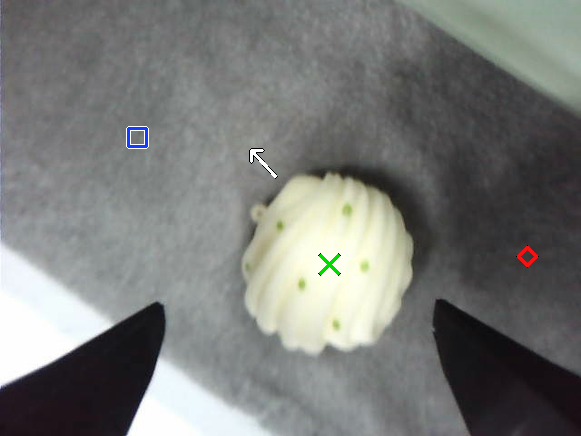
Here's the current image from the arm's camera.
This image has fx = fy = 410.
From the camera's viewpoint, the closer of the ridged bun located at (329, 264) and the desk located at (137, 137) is the ridged bun.
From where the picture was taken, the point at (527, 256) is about 14 cm away.
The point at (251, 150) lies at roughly 15 cm from the camera.
